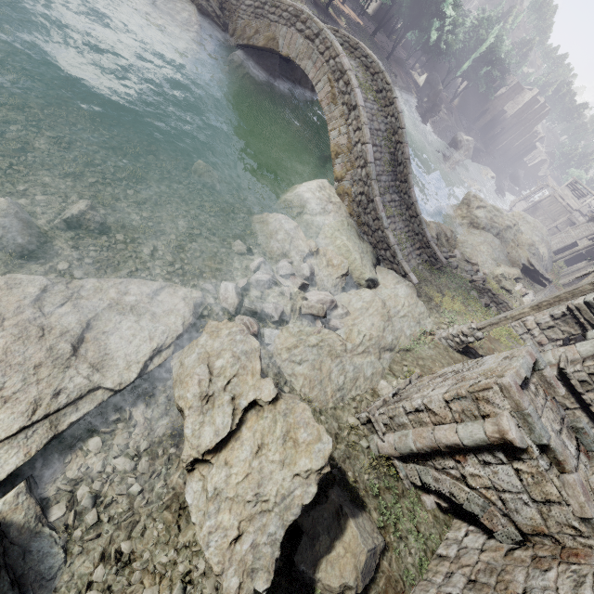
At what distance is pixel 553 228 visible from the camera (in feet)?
180

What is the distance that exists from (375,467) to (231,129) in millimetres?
14763

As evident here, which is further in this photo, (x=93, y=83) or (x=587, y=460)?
(x=93, y=83)

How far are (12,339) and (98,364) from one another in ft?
4.32

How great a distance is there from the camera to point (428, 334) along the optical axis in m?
11.4

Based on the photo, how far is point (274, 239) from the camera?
1062cm

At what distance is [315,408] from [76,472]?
4.68 meters

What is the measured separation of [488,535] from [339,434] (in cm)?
326

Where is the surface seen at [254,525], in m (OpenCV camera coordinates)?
(-0.56, 3.06, 3.97)

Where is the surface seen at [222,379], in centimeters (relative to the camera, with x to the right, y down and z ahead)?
(-128, 141, 511)

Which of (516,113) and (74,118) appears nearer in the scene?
(74,118)

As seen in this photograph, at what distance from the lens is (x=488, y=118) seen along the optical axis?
6581cm

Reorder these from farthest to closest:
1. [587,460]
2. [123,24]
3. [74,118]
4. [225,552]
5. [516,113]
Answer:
[516,113] > [123,24] > [74,118] > [587,460] > [225,552]

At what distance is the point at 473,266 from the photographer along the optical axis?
17828 millimetres

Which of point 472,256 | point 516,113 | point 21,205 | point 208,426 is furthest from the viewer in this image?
point 516,113

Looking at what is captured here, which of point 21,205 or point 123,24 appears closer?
point 21,205

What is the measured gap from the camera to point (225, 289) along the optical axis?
8297 mm

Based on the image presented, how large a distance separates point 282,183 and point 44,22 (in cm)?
1011

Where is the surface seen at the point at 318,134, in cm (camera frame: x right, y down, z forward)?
(143, -1068, 1947)

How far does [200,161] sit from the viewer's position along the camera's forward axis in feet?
36.3

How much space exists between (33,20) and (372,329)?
15998 mm

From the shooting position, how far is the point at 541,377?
6070mm

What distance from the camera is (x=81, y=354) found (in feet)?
17.7
